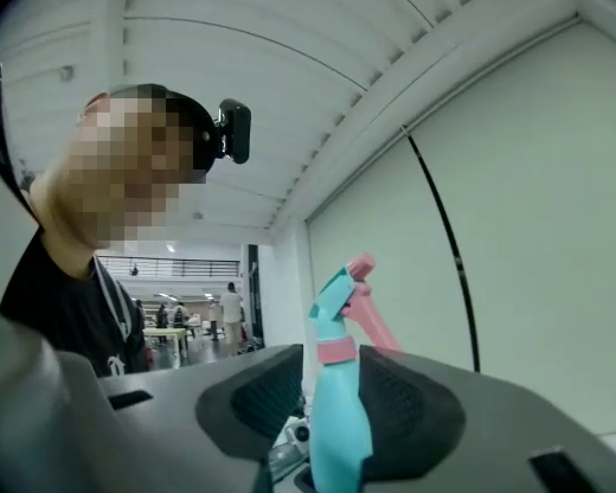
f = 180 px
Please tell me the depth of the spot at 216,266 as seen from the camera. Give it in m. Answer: Around 6.267 m.
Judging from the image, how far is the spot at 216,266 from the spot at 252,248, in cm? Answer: Estimated: 155.4 cm.
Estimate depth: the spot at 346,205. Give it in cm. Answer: Roughly 185.4 cm.
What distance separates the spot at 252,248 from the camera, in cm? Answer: The depth is 631.5 cm.
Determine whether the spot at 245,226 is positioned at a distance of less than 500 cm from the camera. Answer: Yes.
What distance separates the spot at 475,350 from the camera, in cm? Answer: Roughly 65.8 cm.
